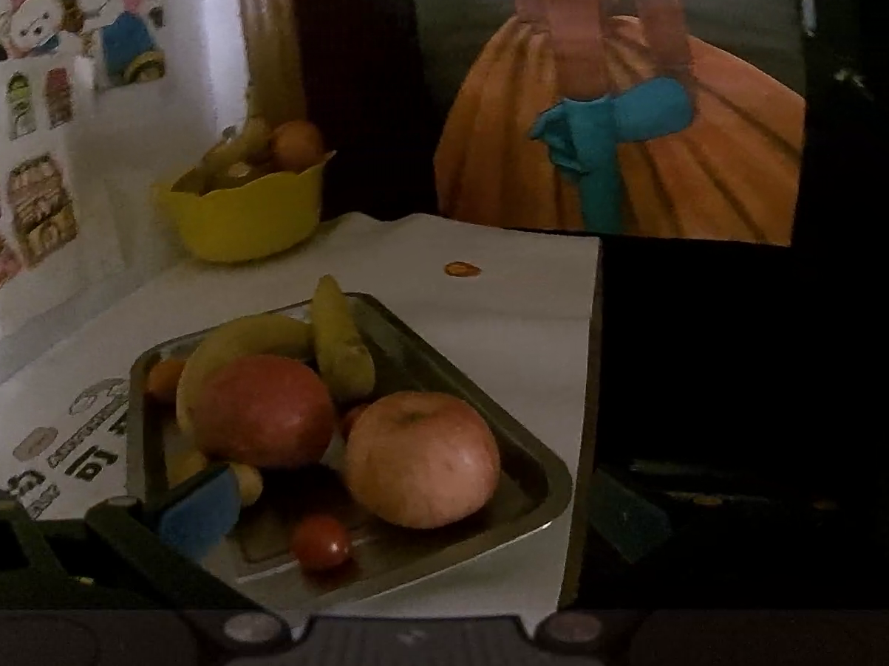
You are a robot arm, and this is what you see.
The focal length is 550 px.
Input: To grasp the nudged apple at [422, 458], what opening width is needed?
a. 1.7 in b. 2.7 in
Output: b.
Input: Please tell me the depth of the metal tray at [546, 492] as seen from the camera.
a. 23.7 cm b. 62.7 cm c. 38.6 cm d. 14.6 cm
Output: a.
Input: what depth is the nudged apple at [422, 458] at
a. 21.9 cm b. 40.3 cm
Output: a.
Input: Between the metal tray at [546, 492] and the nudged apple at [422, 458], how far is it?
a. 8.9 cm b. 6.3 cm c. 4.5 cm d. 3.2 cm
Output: b.
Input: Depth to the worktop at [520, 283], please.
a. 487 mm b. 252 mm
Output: a.
